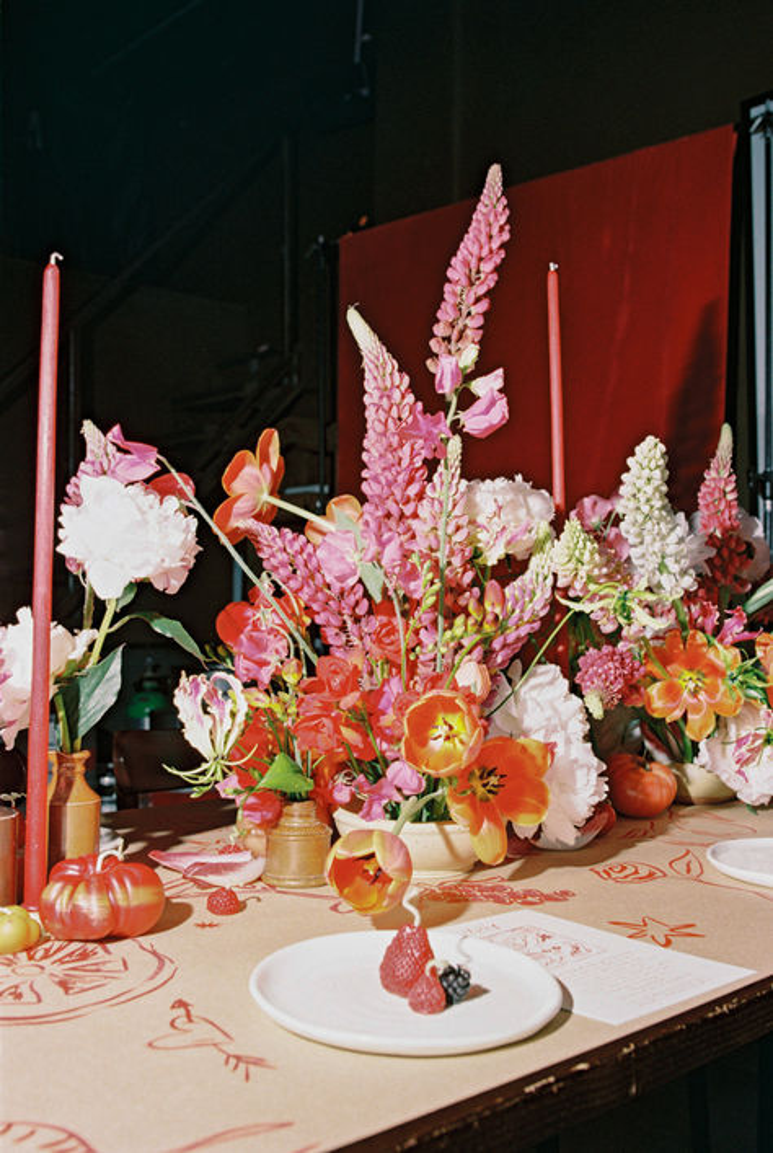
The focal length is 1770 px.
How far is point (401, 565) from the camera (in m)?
1.423
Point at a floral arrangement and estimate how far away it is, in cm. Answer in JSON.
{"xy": [401, 612], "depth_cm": 151.6}
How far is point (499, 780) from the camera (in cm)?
141.5
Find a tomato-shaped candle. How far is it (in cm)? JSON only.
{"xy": [101, 897], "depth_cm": 127.3}
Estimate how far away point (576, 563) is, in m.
1.505
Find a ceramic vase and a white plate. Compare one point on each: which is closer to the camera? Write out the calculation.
Ceramic vase: pixel (423, 843), depth ≈ 147.4 cm
White plate: pixel (384, 1018), depth ≈ 112.3 cm
Depths: 112.3 < 147.4
Answer: white plate
